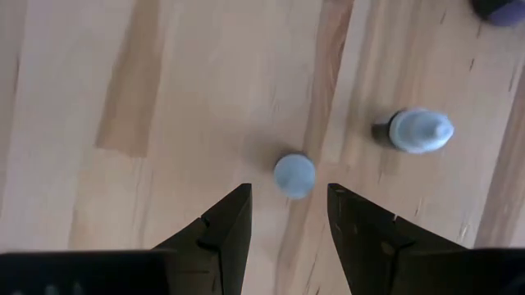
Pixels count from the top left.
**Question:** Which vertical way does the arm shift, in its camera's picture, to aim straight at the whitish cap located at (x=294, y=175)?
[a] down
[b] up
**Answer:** b

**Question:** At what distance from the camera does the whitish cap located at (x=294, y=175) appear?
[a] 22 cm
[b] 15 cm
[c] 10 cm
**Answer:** c

